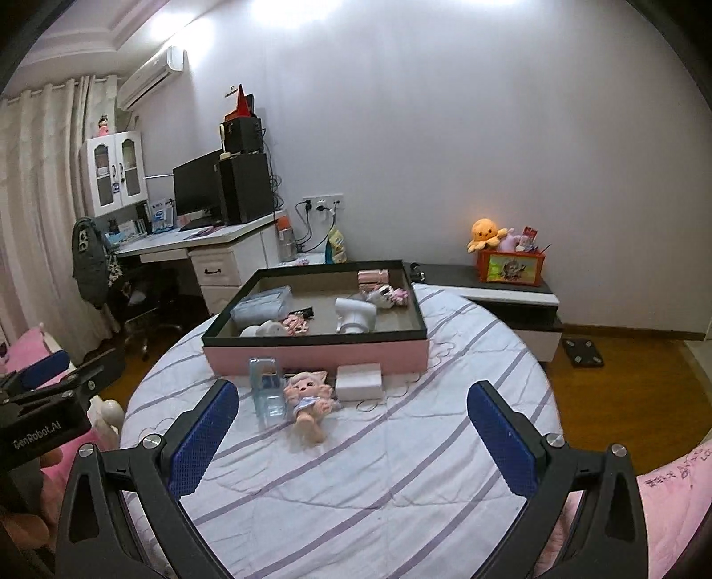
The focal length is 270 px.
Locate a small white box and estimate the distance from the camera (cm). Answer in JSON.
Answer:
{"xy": [359, 381], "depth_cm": 28.6}

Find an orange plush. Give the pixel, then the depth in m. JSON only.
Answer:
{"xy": [487, 234], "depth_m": 1.136}

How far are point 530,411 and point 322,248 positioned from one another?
1.483 metres

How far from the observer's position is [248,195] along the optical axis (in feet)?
4.254

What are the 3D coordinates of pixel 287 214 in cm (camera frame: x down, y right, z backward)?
(-54.7, -37.8, -155.9)

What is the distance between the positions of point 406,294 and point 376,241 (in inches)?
43.67

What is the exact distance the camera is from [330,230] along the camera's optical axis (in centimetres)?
143.7

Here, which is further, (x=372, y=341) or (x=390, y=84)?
(x=390, y=84)

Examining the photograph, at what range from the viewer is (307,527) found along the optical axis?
0.527 feet

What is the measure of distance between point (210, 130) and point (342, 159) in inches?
39.68

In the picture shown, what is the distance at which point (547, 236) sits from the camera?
1181 millimetres

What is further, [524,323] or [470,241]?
[470,241]

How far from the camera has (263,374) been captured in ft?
0.858

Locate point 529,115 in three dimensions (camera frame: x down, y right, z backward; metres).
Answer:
(-0.969, 0.914, -0.918)

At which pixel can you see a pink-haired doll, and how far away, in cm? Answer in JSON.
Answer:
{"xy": [309, 401], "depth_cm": 25.3}

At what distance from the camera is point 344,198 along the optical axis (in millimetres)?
1436

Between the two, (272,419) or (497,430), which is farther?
(272,419)

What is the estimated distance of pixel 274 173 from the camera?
1.468 metres

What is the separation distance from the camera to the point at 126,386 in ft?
4.147

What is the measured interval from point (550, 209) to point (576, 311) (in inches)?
26.13
